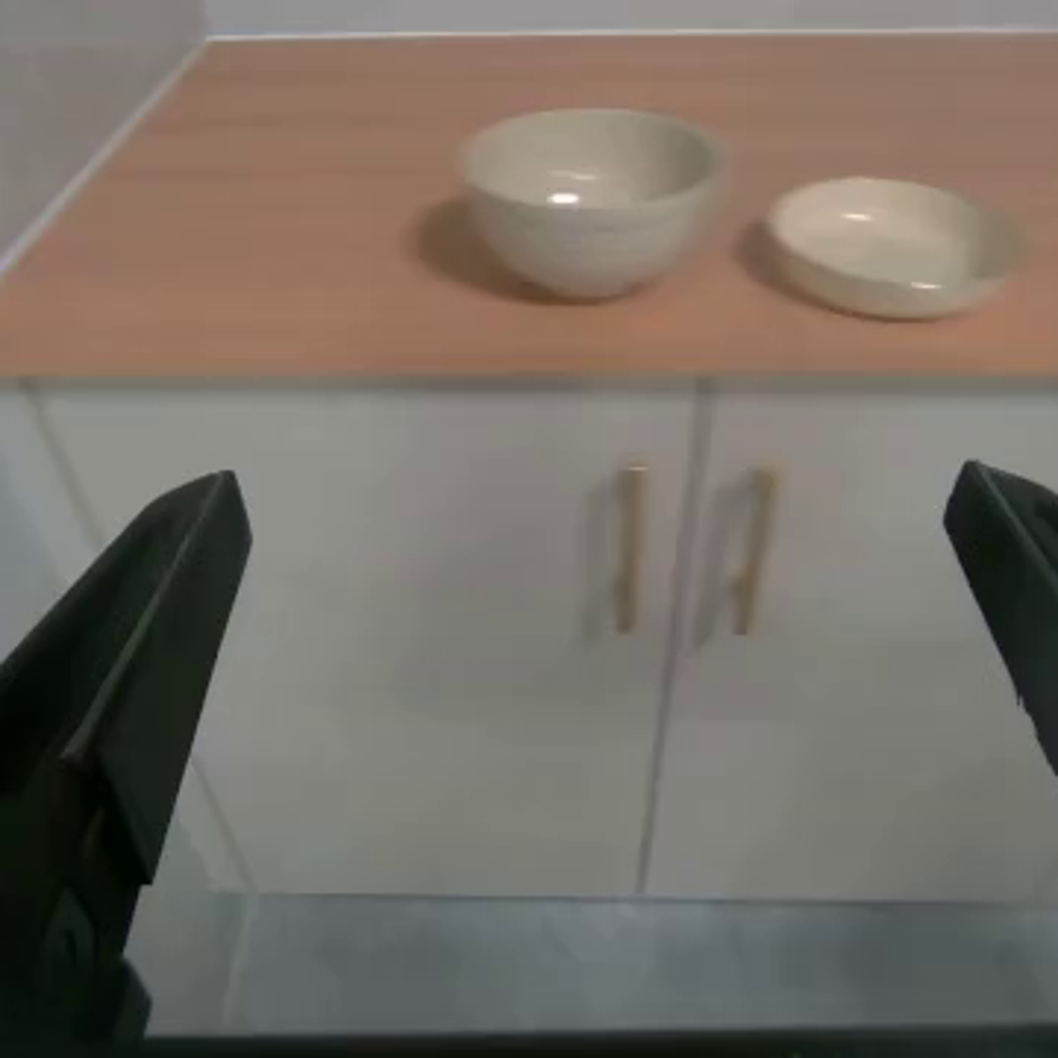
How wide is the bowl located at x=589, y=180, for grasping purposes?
120 millimeters or so.
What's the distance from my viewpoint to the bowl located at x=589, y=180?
The bowl located at x=589, y=180 sits about 566 millimeters away.
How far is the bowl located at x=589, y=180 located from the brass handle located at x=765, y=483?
approx 207 millimeters
